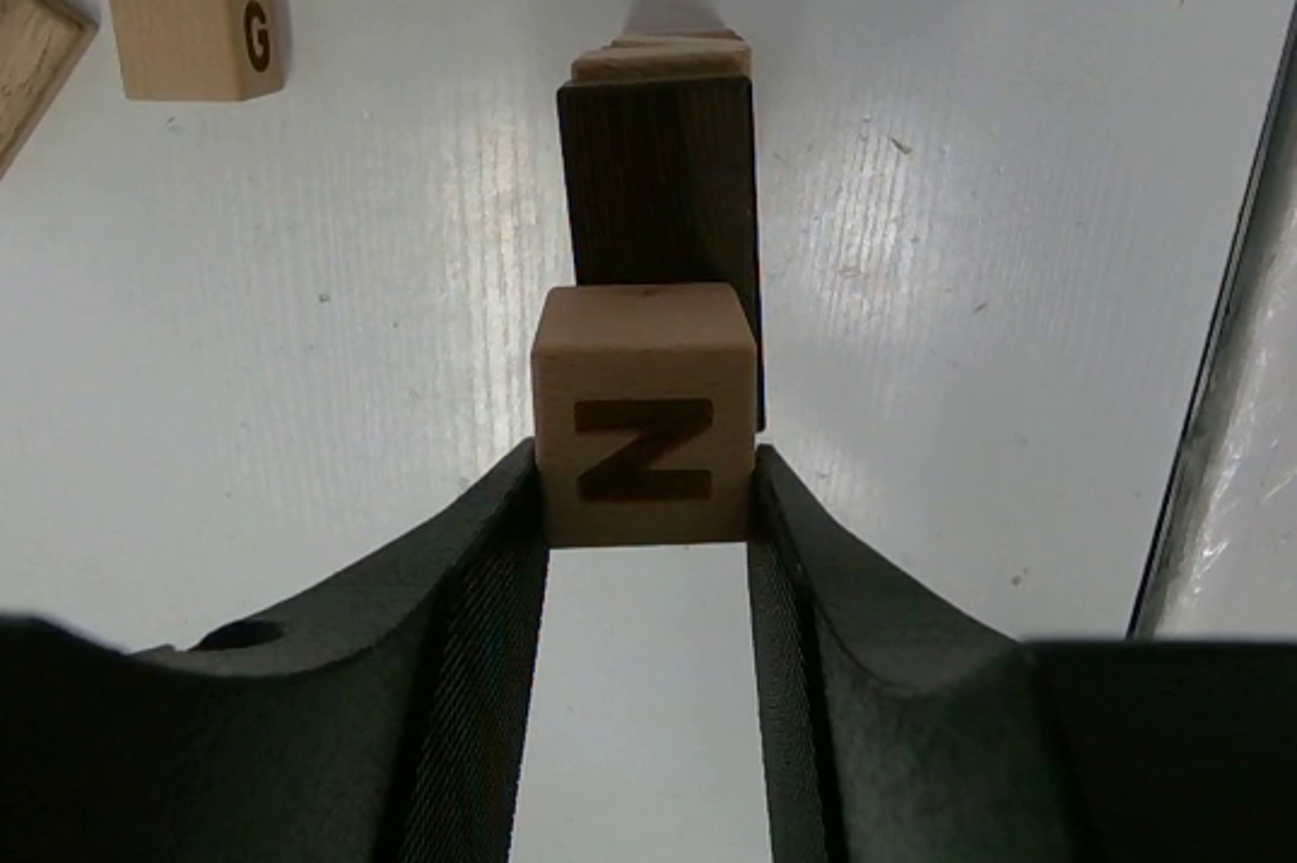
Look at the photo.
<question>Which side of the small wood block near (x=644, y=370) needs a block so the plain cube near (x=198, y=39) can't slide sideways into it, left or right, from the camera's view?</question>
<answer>left</answer>
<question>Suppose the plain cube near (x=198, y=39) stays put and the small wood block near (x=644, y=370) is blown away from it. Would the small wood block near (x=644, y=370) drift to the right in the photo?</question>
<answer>yes</answer>
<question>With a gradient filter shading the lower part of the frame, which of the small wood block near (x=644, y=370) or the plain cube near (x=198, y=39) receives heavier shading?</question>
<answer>the small wood block</answer>
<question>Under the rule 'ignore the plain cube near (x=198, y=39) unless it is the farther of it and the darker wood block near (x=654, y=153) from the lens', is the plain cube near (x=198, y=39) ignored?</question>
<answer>no</answer>
